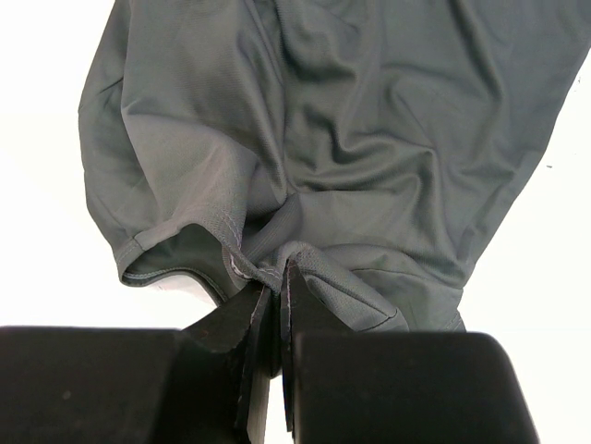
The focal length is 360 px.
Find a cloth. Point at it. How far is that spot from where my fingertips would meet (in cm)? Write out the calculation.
Where the fingertips would meet: pixel (280, 268), depth ≈ 14.9 cm
Cloth: pixel (357, 139), depth ≈ 26.3 cm
Ahead = object depth - fingertip depth = 26.3 - 14.9 = 11.4 cm
Right of the fingertips ≈ 5.1 cm
Down from the fingertips ≈ -8.1 cm
Straight-line distance = √(ahead² + right² + down²) = √(11.4² + 5.1² + (-8.1)²) = 14.9 cm
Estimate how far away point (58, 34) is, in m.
0.290
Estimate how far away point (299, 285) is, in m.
0.113
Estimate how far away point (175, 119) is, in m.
0.251
